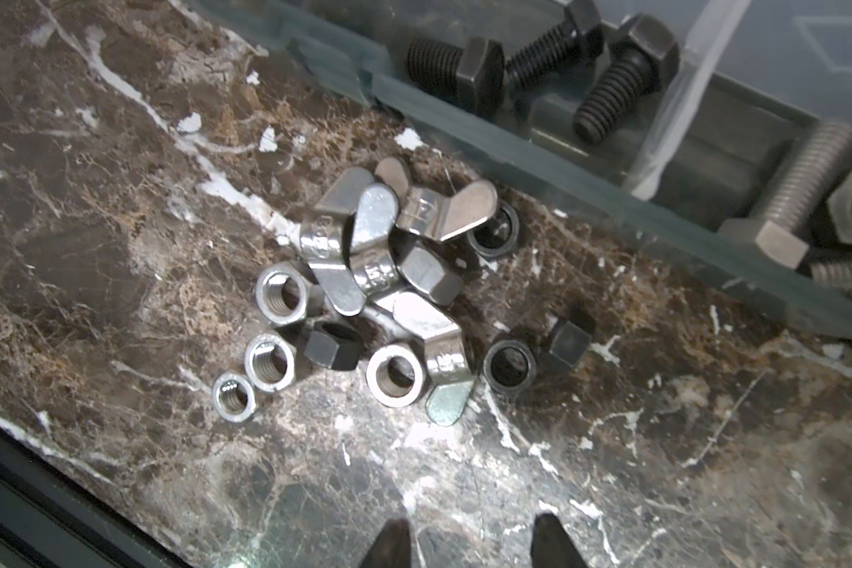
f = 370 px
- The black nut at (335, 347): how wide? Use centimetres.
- 2.0 cm
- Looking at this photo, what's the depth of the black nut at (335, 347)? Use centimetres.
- 14.3 cm
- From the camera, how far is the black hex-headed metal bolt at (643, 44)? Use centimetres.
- 11.6 cm
